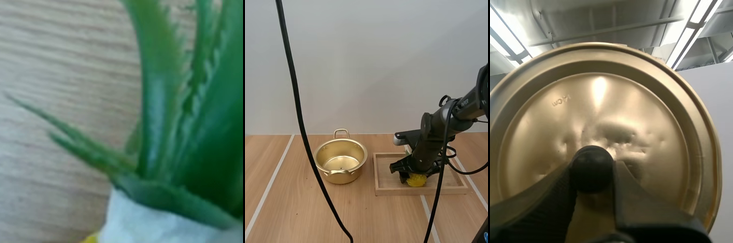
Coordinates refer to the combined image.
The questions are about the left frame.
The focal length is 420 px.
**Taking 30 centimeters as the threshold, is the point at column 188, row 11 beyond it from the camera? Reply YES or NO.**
NO

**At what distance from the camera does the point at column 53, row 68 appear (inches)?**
5.3 inches

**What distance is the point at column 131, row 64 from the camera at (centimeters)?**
12.9 centimeters

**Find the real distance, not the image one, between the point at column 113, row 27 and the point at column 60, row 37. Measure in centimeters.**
1.6 centimeters

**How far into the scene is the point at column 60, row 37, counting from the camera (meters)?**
0.134 meters

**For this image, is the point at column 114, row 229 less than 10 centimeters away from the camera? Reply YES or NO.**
YES

